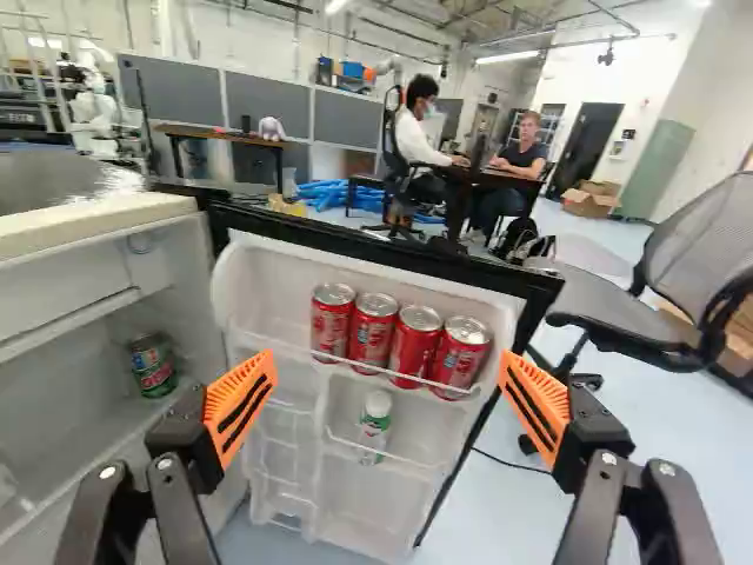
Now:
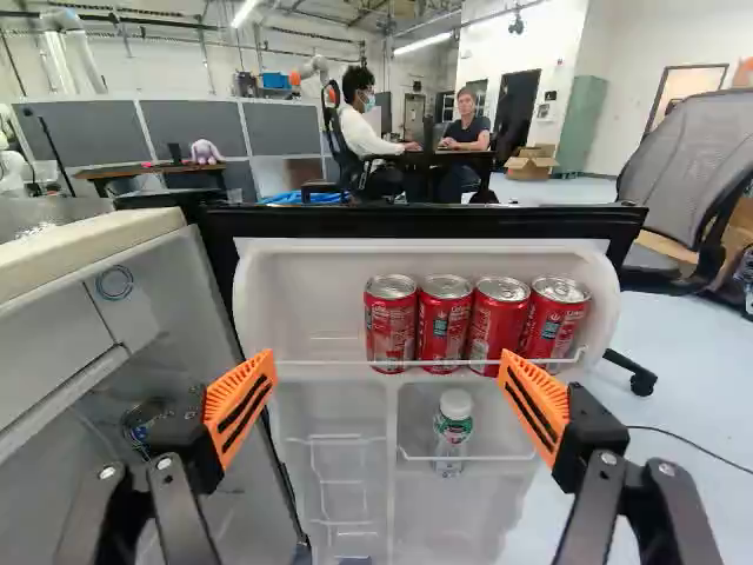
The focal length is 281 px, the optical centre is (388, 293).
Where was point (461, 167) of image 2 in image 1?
[508, 190]
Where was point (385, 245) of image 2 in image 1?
[338, 260]
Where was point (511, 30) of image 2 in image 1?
[600, 59]
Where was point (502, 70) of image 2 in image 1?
[584, 98]
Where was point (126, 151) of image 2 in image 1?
[203, 114]
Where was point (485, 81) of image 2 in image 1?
[562, 106]
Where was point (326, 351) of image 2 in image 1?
[284, 332]
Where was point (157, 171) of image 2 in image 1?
[225, 138]
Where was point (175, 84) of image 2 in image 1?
[264, 57]
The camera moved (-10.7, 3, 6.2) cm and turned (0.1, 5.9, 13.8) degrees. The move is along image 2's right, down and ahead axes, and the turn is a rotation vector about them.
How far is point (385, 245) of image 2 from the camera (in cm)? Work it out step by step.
Same point in image 1: (338, 260)
Lens distortion: small
Without the rotation = (338, 260) rotated by (-0.1, -5.9, -13.8) degrees = (301, 276)
Disparity in x = 301 − 385 = -84 px
Pixels from centre = 301 − 388 = -87 px
Depth = (focal length × move right − pixels from centre × move ahead) ÷ disparity = (281 × (-10.7) − (-87) × 6.2) ÷ (-84) = (-3006.7 − (-539.4)) ÷ (-84) = -2467.3 ÷ (-84) = 29.4 cm
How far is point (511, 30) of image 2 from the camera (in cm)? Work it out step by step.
Same point in image 1: (600, 59)
Lens distortion: too large to triangulate
Depth ≈ 459.6 cm
